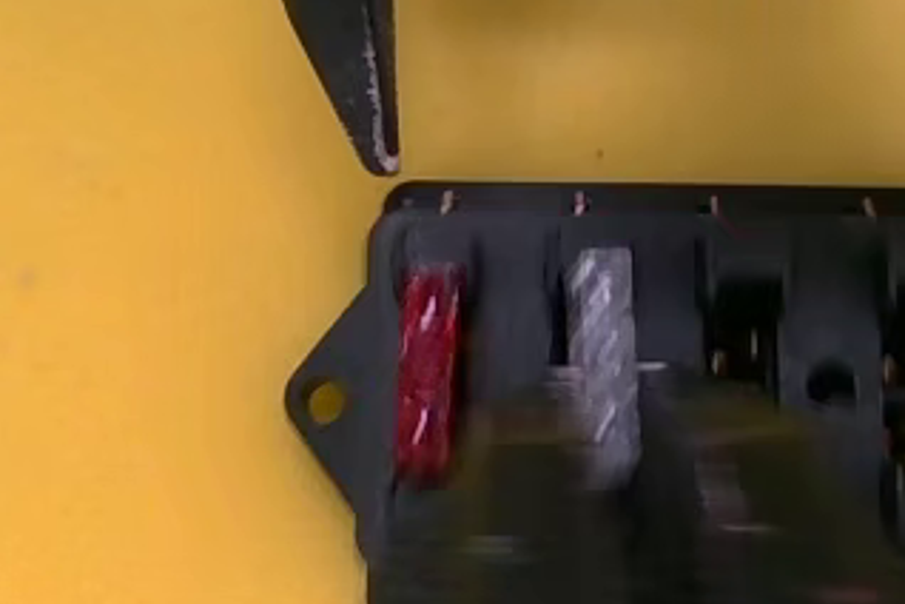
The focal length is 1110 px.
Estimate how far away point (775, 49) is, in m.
0.141
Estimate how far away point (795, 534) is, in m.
0.070
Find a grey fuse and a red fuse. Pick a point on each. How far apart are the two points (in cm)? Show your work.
Grey fuse: pixel (604, 363), depth ≈ 10.4 cm
Red fuse: pixel (425, 374), depth ≈ 10.1 cm
Difference across the image ≈ 1.7 cm
Depth difference = 10.4 − 10.1 = 0.3 cm
Straight-line distance = √(difference across the image² + depth difference²) = √(1.7² + 0.3²) = 1.7 cm
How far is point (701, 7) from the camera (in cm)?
14.2
